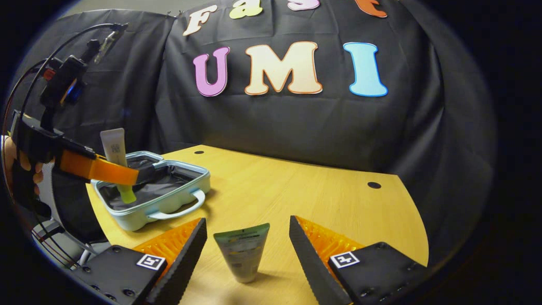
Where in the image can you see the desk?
(311,200)

